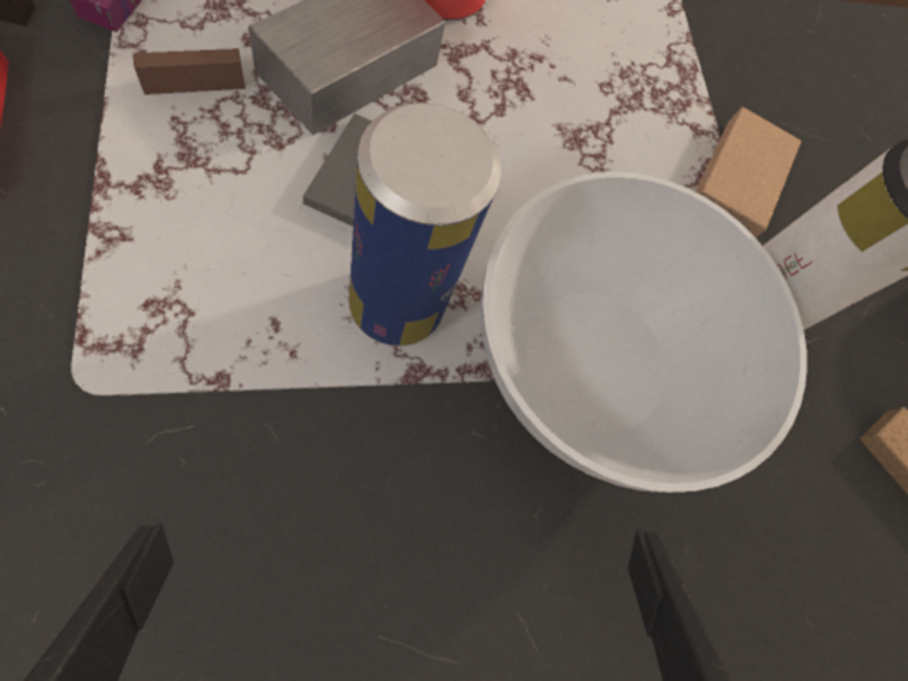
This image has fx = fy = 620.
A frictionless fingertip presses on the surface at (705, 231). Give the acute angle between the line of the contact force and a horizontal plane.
15 degrees

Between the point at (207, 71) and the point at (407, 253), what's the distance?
21.2 cm

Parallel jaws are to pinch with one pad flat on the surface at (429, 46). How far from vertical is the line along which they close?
90 degrees

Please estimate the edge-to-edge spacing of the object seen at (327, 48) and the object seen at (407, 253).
9.3 cm

